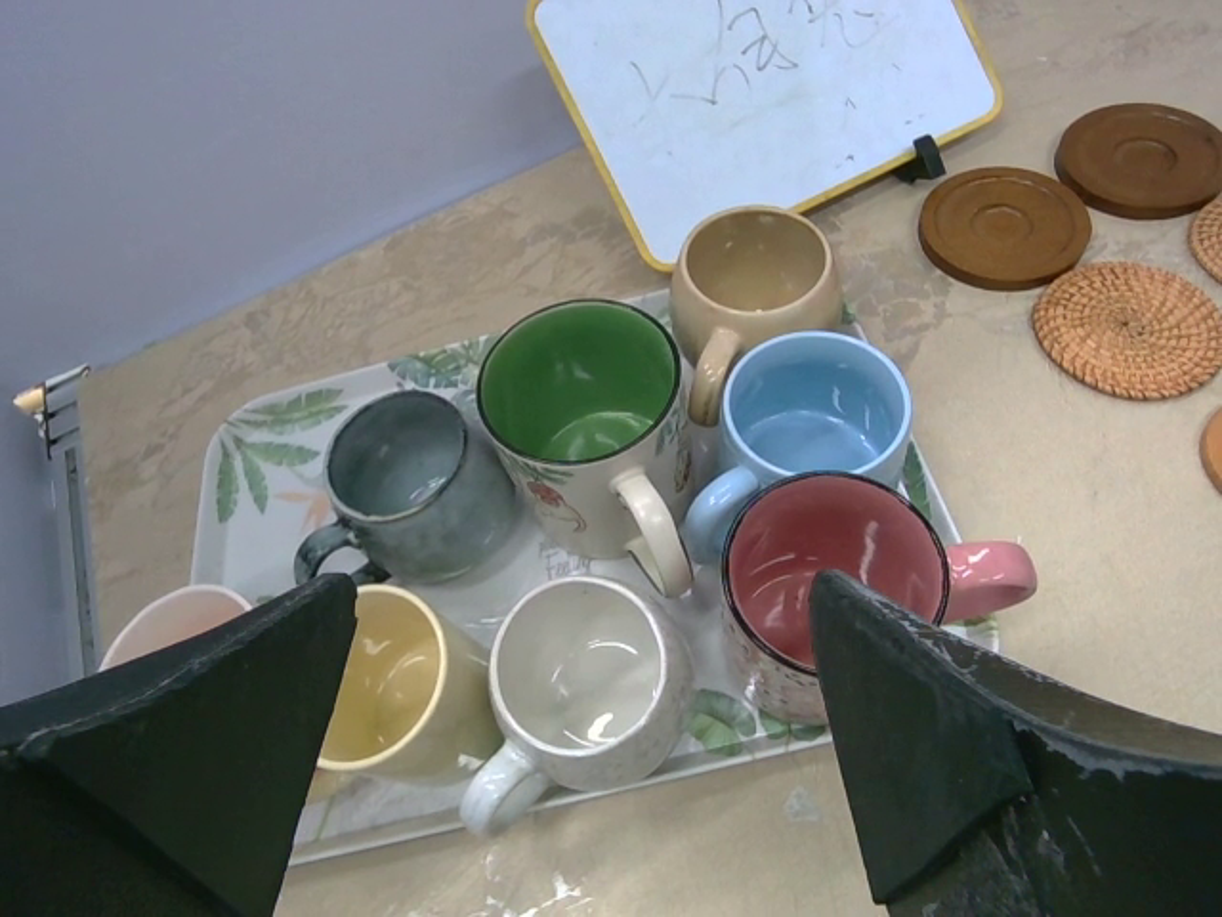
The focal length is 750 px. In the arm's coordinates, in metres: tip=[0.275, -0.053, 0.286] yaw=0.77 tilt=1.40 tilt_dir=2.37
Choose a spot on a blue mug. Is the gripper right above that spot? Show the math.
Blue mug: at (816, 400)
Going straight down, the gripper lands at: (692, 797)
Offset right in the image: about 0.089 m
Offset up in the image: about 0.208 m
Image right, in the arm's axes = (cos(yaw), sin(yaw)) = (cos(0.77), sin(0.77)) = (0.718, 0.696)
Image up, in the arm's axes = (-sin(yaw), cos(yaw)) = (-0.696, 0.718)
Move = offset right * image right + offset up * image up = 0.089 * (0.718, 0.696) + 0.208 * (-0.696, 0.718) = (-0.081, 0.211) m
Target = tip + move = (0.275, -0.053) + (-0.081, 0.211) = (0.194, 0.158) m
Length of the move = sqrt((-0.081)^2 + 0.211^2) = 0.226 m
Lined up (within 0.02 m)? 0.226 >= 0.02, so no
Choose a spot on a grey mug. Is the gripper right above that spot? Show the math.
Grey mug: at (401, 472)
Going straight down, the gripper lands at: (692, 797)
Offset right in the image: about -0.158 m
Offset up in the image: about 0.177 m
Image right, in the arm's axes = (cos(yaw), sin(yaw)) = (cos(0.77), sin(0.77)) = (0.718, 0.696)
Image up, in the arm's axes = (-sin(yaw), cos(yaw)) = (-0.696, 0.718)
Move = offset right * image right + offset up * image up = -0.158 * (0.718, 0.696) + 0.177 * (-0.696, 0.718) = (-0.237, 0.017) m
Target = tip + move = (0.275, -0.053) + (-0.237, 0.017) = (0.038, -0.036) m
Length of the move = sqrt((-0.237)^2 + 0.017^2) = 0.238 m
Lined up (within 0.02 m)? 0.238 >= 0.02, so no
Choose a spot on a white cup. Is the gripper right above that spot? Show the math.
White cup: at (592, 667)
Going straight down, the gripper lands at: (692, 797)
Offset right in the image: about -0.048 m
Offset up in the image: about 0.065 m
Image right, in the arm's axes = (cos(yaw), sin(yaw)) = (cos(0.77), sin(0.77)) = (0.718, 0.696)
Image up, in the arm's axes = (-sin(yaw), cos(yaw)) = (-0.696, 0.718)
Move = offset right * image right + offset up * image up = -0.048 * (0.718, 0.696) + 0.065 * (-0.696, 0.718) = (-0.080, 0.013) m
Target = tip + move = (0.275, -0.053) + (-0.080, 0.013) = (0.195, -0.040) m
Length of the move = sqrt((-0.080)^2 + 0.013^2) = 0.081 m
Lined up (within 0.02 m)? 0.081 >= 0.02, so no
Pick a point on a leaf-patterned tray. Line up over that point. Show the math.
Leaf-patterned tray: at (260, 501)
Going straight down, the gripper lands at: (692, 797)
Offset right in the image: about -0.278 m
Offset up in the image: about 0.190 m
Image right, in the arm's axes = (cos(yaw), sin(yaw)) = (cos(0.77), sin(0.77)) = (0.718, 0.696)
Image up, in the arm's axes = (-sin(yaw), cos(yaw)) = (-0.696, 0.718)
Move = offset right * image right + offset up * image up = -0.278 * (0.718, 0.696) + 0.190 * (-0.696, 0.718) = (-0.332, -0.057) m
Target = tip + move = (0.275, -0.053) + (-0.332, -0.057) = (-0.057, -0.110) m
Length of the move = sqrt((-0.332)^2 + (-0.057)^2) = 0.337 m
Lined up before the move (within 0.02 m)? 0.337 >= 0.02, so no
